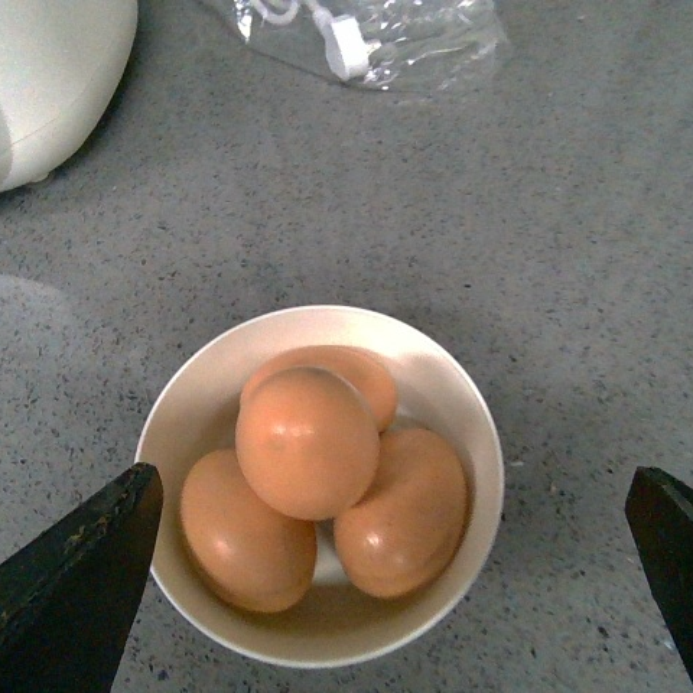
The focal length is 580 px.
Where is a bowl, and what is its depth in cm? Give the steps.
Location: (340, 627)
Edges: (298, 308), (347, 663)
Size in the image = √((347 - 298)² + (663 - 308)²) = 358 px
Physical size ≈ 11.5 cm
Distance = focal length × physical size / size in the image = 580 × 11.5 / 358 = 18.6 cm
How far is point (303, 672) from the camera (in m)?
0.195
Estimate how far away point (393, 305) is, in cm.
26.4
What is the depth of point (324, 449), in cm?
15.2
